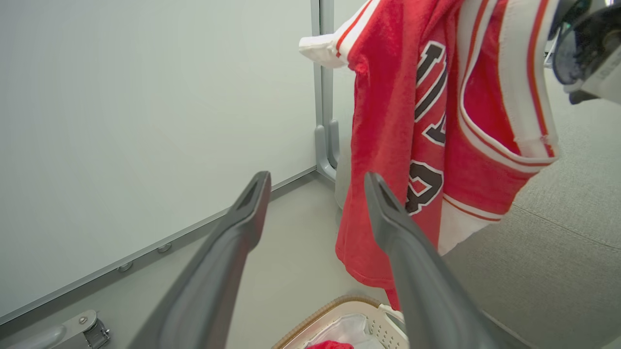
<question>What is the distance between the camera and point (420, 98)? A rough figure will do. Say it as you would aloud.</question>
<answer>one hundred fifty-nine millimetres</answer>
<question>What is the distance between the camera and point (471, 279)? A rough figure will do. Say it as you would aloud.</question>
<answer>four hundred millimetres</answer>
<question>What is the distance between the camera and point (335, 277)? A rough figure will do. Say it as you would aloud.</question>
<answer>five hundred eighty-four millimetres</answer>
